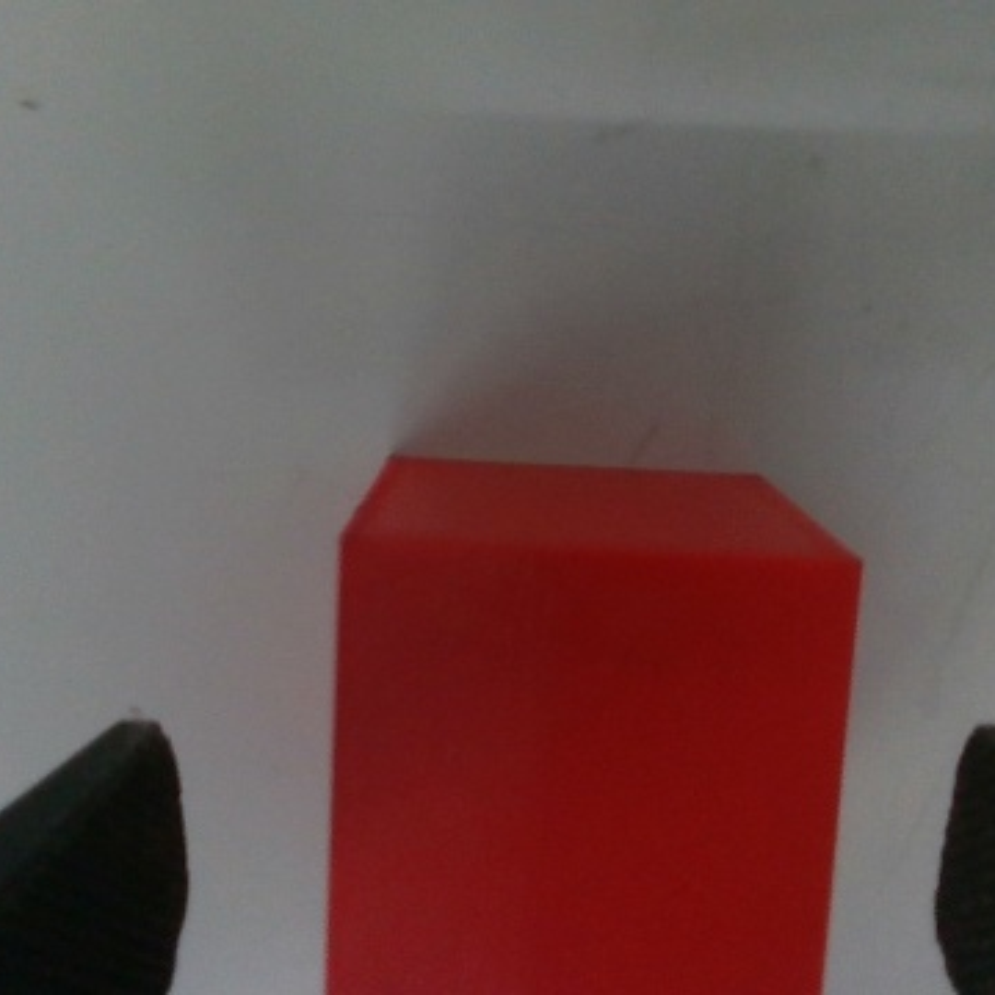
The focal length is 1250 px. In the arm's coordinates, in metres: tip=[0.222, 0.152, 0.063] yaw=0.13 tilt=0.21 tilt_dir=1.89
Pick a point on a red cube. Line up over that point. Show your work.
Red cube: pixel (592, 733)
Where the gripper would land: (561, 818)
Error right in the picture ≈ 0.003 m
Error up in the picture ≈ 0.009 m
Picture right, in the arm's axes = (cos(yaw), sin(yaw)) = (cos(0.13), sin(0.13)) = (0.992, 0.130)
Picture up, in the arm's axes = (-sin(yaw), cos(yaw)) = (-0.130, 0.992)
Move = error right · picture right + error up · picture up = 0.003 · (0.992, 0.130) + 0.009 · (-0.130, 0.992) = (0.002, 0.009) m
Target = tip + move = (0.222, 0.152) + (0.002, 0.009) = (0.224, 0.161) m
Distance to move = √(0.002² + 0.009²) = 0.009 m
Lined up before moving (within 0.02 m)? 0.009 < 0.02, so yes
